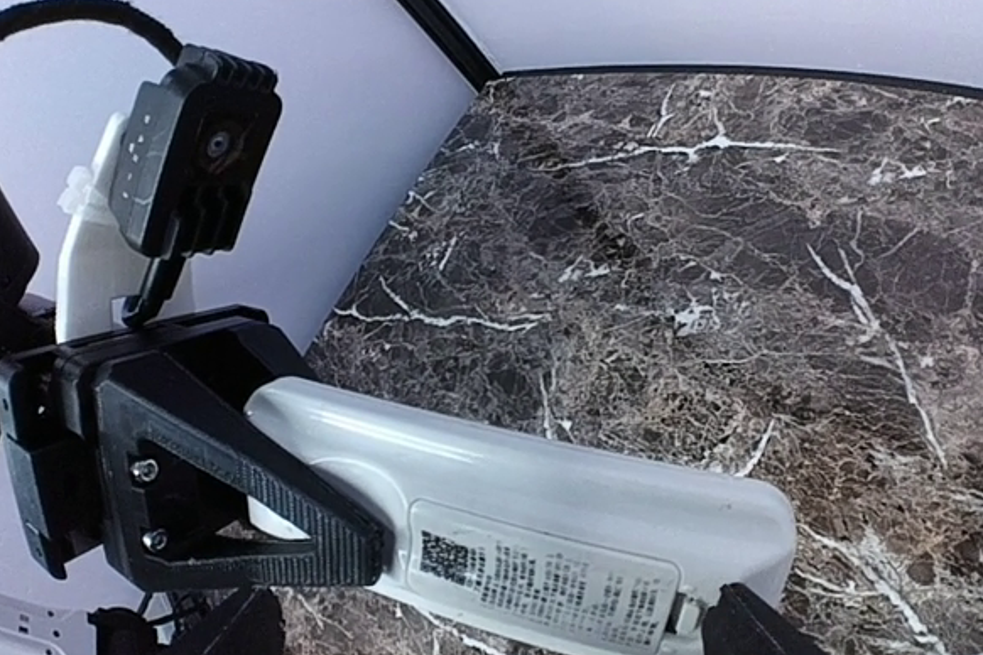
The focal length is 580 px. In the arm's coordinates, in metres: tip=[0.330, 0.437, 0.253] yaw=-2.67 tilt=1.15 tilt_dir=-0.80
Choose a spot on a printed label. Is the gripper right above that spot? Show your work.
Printed label: at (544, 571)
Spot straight below the gripper: (547, 628)
Offset right in the picture ≈ 0.004 m
Offset up in the picture ≈ 0.010 m
Picture right, in the arm's axes = (cos(yaw), sin(yaw)) = (cos(-2.67), sin(-2.67)) = (-0.891, -0.454)
Picture up, in the arm's axes = (-sin(yaw), cos(yaw)) = (0.454, -0.891)
Move = offset right · picture right + offset up · picture up = 0.004 · (-0.891, -0.454) + 0.010 · (0.454, -0.891) = (0.001, -0.011) m
Target = tip + move = (0.330, 0.437) + (0.001, -0.011) = (0.331, 0.426) m
Distance to move = √(0.001² + (-0.011)²) = 0.011 m
Lined up (within 0.02 m)? 0.011 < 0.02, so yes
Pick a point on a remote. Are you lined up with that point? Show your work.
Remote: at (561, 487)
Spot straight below the gripper: (547, 628)
Offset right in the picture ≈ 0.012 m
Offset up in the picture ≈ 0.025 m
Picture right, in the arm's axes = (cos(yaw), sin(yaw)) = (cos(-2.67), sin(-2.67)) = (-0.891, -0.454)
Picture up, in the arm's axes = (-sin(yaw), cos(yaw)) = (0.454, -0.891)
Move = offset right · picture right + offset up · picture up = 0.012 · (-0.891, -0.454) + 0.025 · (0.454, -0.891) = (0.001, -0.028) m
Target = tip + move = (0.330, 0.437) + (0.001, -0.028) = (0.331, 0.409) m
Distance to move = √(0.001² + (-0.028)²) = 0.028 m
Lined up (within 0.02 m)? 0.028 ≥ 0.02, so no
